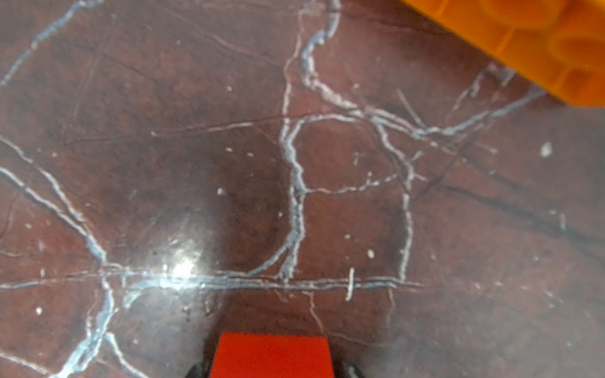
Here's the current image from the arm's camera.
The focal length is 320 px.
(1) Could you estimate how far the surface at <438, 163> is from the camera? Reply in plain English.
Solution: Depth: 86 millimeters.
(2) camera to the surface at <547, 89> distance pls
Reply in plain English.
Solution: 81 millimeters.
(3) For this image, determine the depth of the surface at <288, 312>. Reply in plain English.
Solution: Its depth is about 92 millimeters.
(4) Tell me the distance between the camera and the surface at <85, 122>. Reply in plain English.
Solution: 78 millimeters, roughly.
